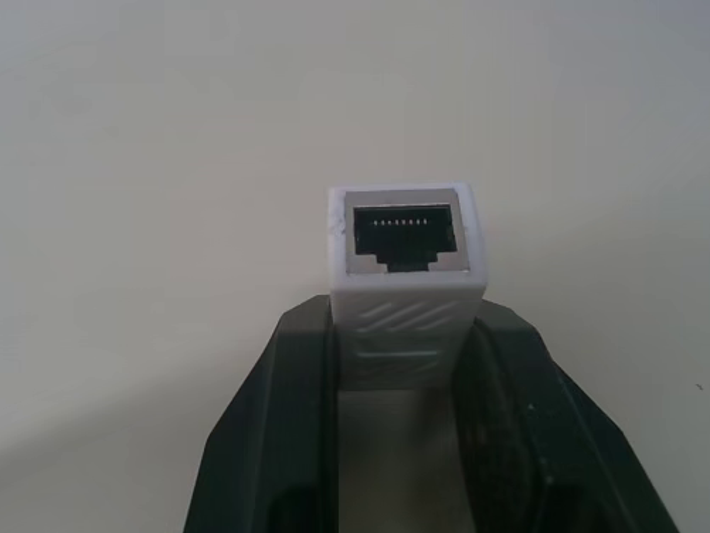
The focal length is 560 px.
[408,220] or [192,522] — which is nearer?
[192,522]

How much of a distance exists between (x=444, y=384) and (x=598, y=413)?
3.0 cm

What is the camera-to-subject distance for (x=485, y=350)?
7.6cm

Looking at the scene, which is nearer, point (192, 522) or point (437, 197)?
point (192, 522)

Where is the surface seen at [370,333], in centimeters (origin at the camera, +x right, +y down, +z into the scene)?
(0.2, 1.0, 8.1)

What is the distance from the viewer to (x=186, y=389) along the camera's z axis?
3.72 inches

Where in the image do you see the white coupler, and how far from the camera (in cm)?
(406, 257), 7.5 cm

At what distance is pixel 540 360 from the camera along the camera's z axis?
0.072 metres

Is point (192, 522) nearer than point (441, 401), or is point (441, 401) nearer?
point (192, 522)

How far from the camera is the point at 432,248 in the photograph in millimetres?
76

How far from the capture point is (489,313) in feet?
0.274

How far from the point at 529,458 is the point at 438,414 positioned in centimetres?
3.3

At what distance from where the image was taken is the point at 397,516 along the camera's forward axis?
0.085 m

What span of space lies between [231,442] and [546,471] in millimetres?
35

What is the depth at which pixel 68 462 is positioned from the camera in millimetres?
88

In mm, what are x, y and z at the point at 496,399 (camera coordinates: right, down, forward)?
(18, 16, 70)

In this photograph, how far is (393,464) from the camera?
89 millimetres

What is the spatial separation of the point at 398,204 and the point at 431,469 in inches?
1.67
